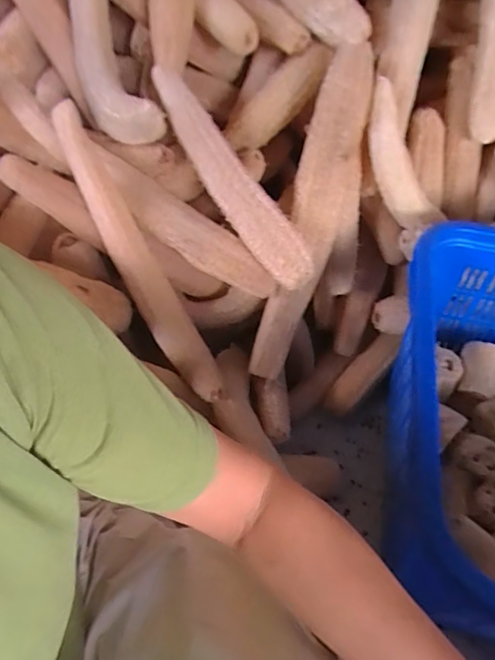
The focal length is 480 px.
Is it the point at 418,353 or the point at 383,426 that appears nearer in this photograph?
the point at 418,353

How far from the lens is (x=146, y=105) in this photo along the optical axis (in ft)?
2.504

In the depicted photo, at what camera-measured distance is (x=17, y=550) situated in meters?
0.228

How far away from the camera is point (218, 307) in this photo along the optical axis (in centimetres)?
86.3

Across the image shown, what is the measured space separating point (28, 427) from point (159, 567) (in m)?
0.228

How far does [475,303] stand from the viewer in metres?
0.896

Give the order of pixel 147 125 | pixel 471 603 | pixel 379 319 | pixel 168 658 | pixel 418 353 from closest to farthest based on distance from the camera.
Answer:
pixel 168 658 < pixel 471 603 < pixel 418 353 < pixel 147 125 < pixel 379 319

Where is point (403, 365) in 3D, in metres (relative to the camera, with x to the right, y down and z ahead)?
(0.290, 0.066, 0.887)

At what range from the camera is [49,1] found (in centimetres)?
78.8

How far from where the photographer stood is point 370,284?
96.2 centimetres

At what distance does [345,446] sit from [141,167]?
65.6 cm

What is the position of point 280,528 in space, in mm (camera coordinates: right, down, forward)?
(22, 132, 318)

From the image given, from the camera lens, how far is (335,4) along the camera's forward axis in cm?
81.7

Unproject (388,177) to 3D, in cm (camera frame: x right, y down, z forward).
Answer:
(24.5, -26.6, 83.1)

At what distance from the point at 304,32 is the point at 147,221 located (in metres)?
0.437

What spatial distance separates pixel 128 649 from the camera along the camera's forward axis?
0.357 meters

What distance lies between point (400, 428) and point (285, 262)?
0.358 m

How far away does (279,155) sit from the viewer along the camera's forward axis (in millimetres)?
1074

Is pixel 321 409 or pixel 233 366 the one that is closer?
pixel 233 366

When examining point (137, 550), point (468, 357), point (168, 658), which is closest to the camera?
point (168, 658)

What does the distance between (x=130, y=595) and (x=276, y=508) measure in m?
0.151

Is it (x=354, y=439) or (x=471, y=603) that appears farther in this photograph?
(x=354, y=439)

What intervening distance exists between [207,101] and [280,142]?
0.190 meters
